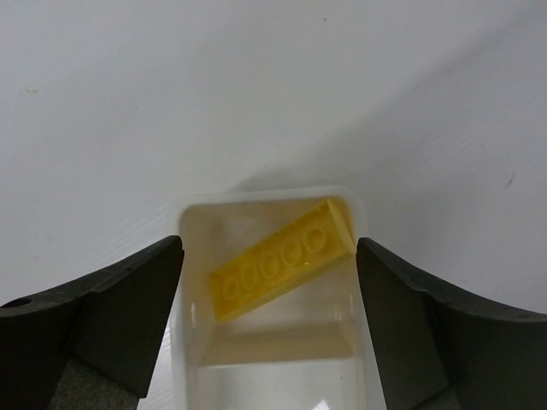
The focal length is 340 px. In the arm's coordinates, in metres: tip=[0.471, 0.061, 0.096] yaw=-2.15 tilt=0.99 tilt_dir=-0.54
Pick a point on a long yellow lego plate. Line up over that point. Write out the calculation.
Long yellow lego plate: at (282, 260)
Going straight down, the gripper lands at: (273, 245)
Error right in the image ≈ 0.005 m
Error up in the image ≈ -0.008 m
Image right, in the arm's axes = (cos(yaw), sin(yaw)) = (cos(-2.15), sin(-2.15)) = (-0.547, -0.837)
Image up, in the arm's axes = (-sin(yaw), cos(yaw)) = (0.837, -0.547)
Move = error right * image right + error up * image up = 0.005 * (-0.547, -0.837) + (-0.008) * (0.837, -0.547) = (-0.009, 0.000) m
Target = tip + move = (0.471, 0.061) + (-0.009, 0.000) = (0.462, 0.061) m
Length of the move = sqrt((-0.009)^2 + 0.000^2) = 0.009 m
Lined up already (within 0.02 m)? 0.009 < 0.02, so yes
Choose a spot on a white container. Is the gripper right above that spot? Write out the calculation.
White container: at (190, 342)
Going straight down, the gripper lands at: (273, 245)
Error right in the image ≈ -0.042 m
Error up in the image ≈ -0.049 m
Image right, in the arm's axes = (cos(yaw), sin(yaw)) = (cos(-2.15), sin(-2.15)) = (-0.547, -0.837)
Image up, in the arm's axes = (-sin(yaw), cos(yaw)) = (0.837, -0.547)
Move = error right * image right + error up * image up = -0.042 * (-0.547, -0.837) + (-0.049) * (0.837, -0.547) = (-0.018, 0.062) m
Target = tip + move = (0.471, 0.061) + (-0.018, 0.062) = (0.453, 0.123) m
Length of the move = sqrt((-0.018)^2 + 0.062^2) = 0.065 m
Lined up (within 0.02 m)? 0.065 >= 0.02, so no
